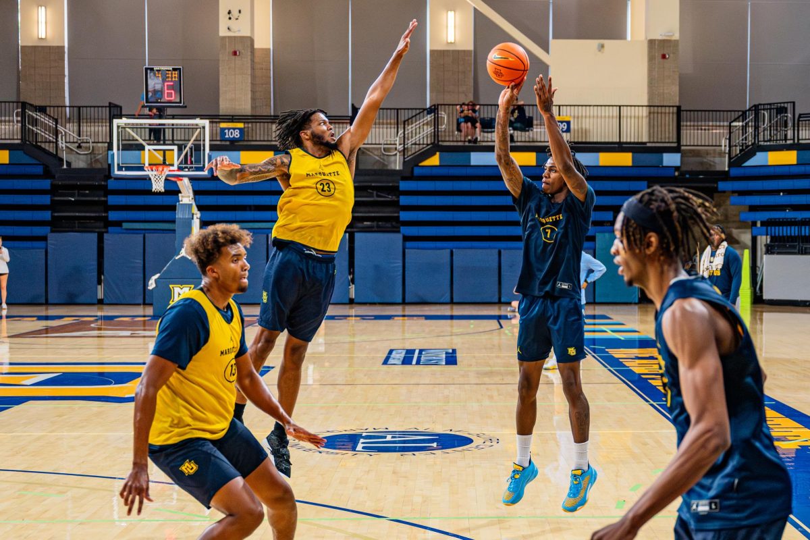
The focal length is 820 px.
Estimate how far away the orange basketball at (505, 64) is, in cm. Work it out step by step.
Endpoints: (507, 42), (507, 86)
Physical size ≈ 30.0 cm
Apparent size = 86 − 42 = 44 px
Depth = focal length × physical size / apparent size = 820 × 30.0 / 44 = 559.1 cm
